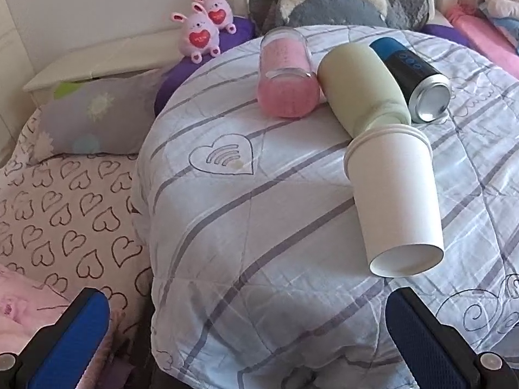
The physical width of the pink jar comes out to 0.061 metres.
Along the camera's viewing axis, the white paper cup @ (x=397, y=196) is 0.200 metres out.
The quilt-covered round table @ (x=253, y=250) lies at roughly 0.254 metres from the camera.
